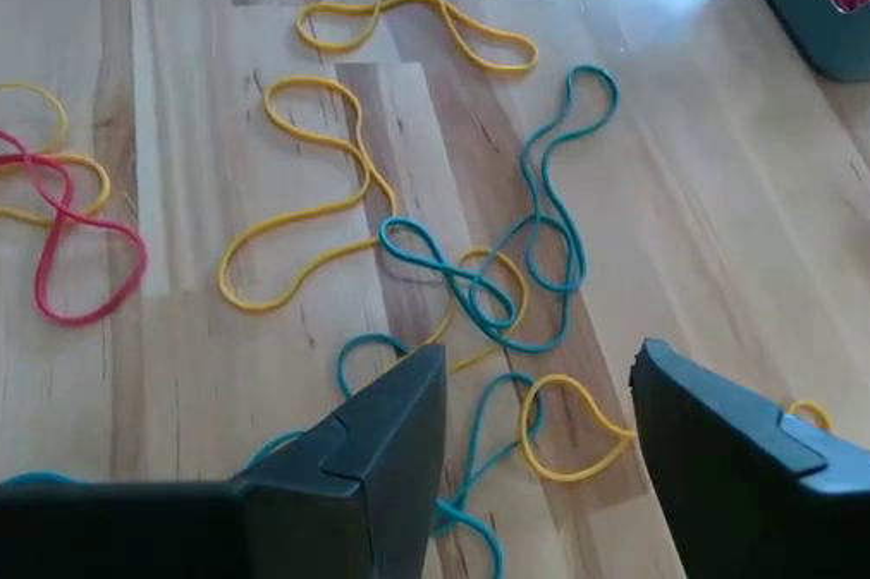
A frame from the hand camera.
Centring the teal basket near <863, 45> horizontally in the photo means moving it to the left.
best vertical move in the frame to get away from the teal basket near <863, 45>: down
